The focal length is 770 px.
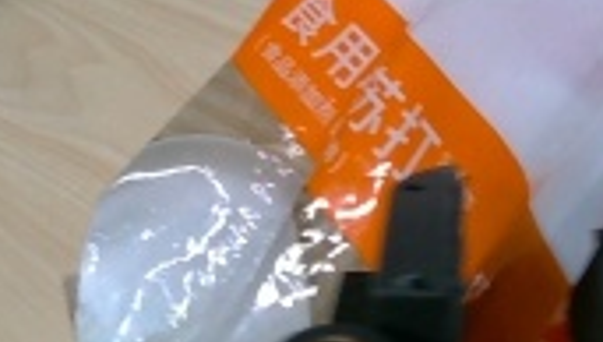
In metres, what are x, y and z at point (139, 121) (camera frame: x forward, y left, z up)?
(0.289, 0.056, 0.018)

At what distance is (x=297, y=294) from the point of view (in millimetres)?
144

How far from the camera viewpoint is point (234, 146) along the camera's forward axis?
176 millimetres

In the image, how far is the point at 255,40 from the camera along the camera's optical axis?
7.35 inches

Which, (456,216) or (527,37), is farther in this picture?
(527,37)

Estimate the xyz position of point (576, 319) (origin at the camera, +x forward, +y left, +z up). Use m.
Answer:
(0.087, -0.033, -0.018)

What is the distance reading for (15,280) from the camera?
0.902 feet

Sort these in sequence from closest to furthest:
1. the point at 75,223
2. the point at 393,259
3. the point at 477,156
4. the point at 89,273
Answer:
the point at 393,259 → the point at 477,156 → the point at 89,273 → the point at 75,223

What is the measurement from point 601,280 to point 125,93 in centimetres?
24.6

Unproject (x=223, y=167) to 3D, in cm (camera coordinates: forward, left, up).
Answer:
(17.3, 1.6, 0.1)

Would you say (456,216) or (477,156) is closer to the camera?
(456,216)

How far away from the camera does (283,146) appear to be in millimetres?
170

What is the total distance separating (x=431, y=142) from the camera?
140 mm

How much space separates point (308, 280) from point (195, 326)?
1.27 inches

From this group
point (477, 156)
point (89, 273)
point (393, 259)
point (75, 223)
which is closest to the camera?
point (393, 259)

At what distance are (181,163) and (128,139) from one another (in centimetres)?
11.2

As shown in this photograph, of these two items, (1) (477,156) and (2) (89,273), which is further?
(2) (89,273)

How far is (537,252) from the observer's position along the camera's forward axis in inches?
3.54

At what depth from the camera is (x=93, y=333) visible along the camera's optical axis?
0.180 meters

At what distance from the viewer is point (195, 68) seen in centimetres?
29.0

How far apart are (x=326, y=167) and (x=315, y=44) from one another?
0.032 meters

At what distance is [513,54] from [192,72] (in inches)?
6.83

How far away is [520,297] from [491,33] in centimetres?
6.6
